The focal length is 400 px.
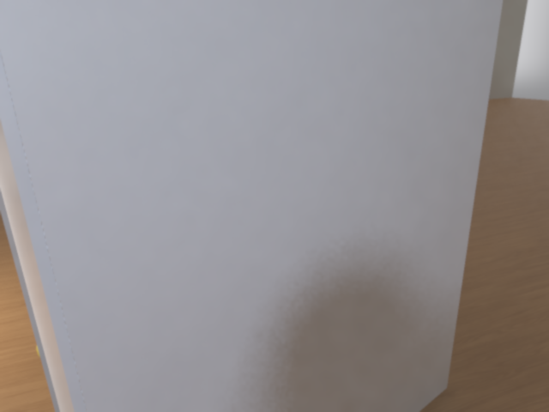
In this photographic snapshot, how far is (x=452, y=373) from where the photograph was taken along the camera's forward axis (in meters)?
0.67

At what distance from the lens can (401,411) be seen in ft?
1.85

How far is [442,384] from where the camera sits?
626mm

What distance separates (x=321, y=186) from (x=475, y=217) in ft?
3.73

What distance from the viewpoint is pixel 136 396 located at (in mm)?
292

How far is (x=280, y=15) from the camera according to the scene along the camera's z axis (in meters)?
0.28

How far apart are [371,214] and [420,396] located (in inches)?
13.56

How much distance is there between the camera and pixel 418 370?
1.844ft

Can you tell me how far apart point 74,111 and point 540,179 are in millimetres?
1905

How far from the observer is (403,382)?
54.4cm

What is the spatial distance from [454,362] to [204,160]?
624 millimetres

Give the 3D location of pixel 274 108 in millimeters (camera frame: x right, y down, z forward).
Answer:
(0, -73, 302)

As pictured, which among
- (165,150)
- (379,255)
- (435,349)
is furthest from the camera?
(435,349)

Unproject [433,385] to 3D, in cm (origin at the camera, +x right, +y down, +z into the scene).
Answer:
(23.9, 27.0, 60.7)

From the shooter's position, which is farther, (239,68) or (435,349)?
(435,349)

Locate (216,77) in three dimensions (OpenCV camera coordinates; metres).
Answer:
(-0.038, -0.085, 0.268)

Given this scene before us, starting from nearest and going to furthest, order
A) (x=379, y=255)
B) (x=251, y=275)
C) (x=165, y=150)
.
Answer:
(x=165, y=150)
(x=251, y=275)
(x=379, y=255)

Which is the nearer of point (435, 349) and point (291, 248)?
point (291, 248)

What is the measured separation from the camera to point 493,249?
1093mm

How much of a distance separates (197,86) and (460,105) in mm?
327

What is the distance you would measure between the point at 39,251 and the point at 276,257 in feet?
0.58

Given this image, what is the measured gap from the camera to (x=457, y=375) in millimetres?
665

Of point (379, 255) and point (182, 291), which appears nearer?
point (182, 291)
